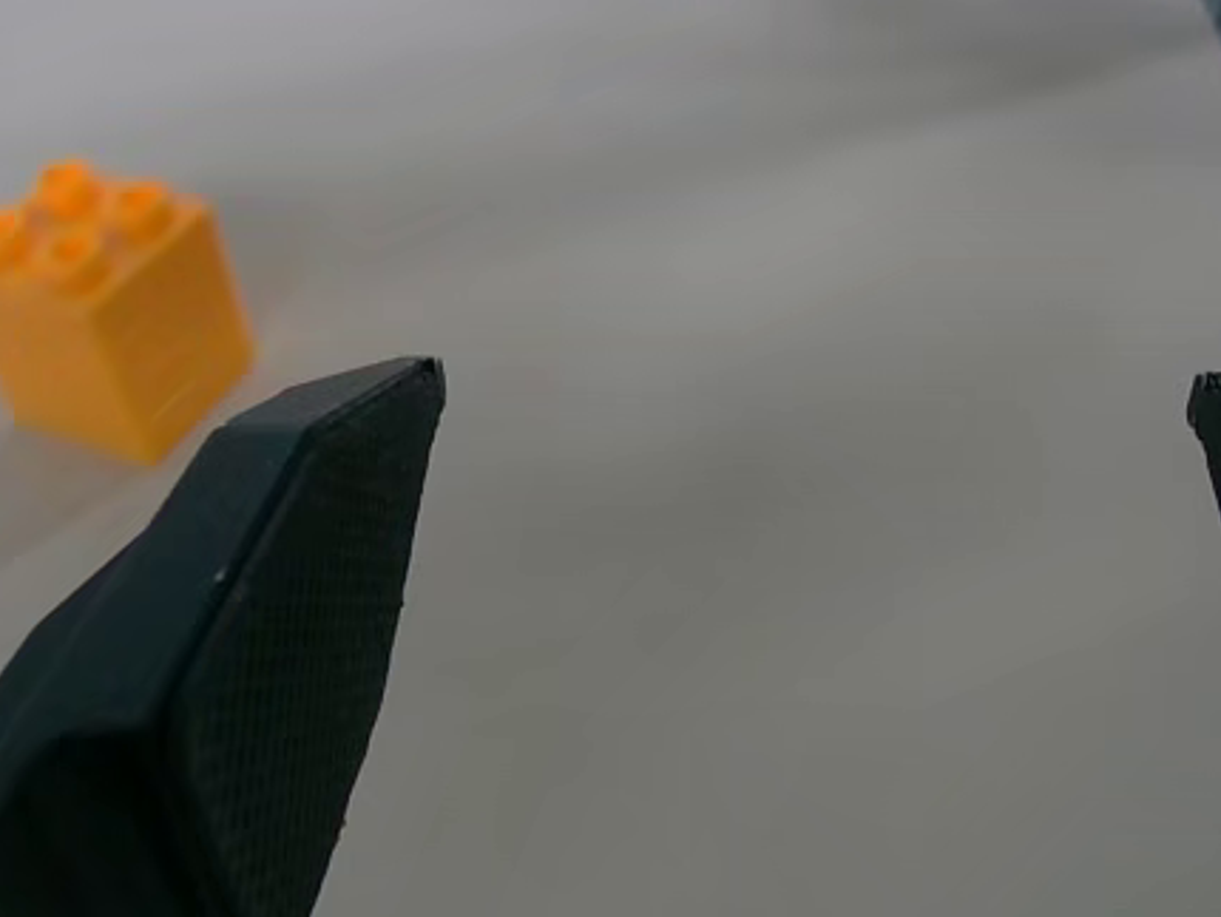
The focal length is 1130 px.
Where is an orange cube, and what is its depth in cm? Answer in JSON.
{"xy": [92, 308], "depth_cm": 17.2}
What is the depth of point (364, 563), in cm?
8.2
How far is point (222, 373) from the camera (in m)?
0.207
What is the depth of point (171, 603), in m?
0.062
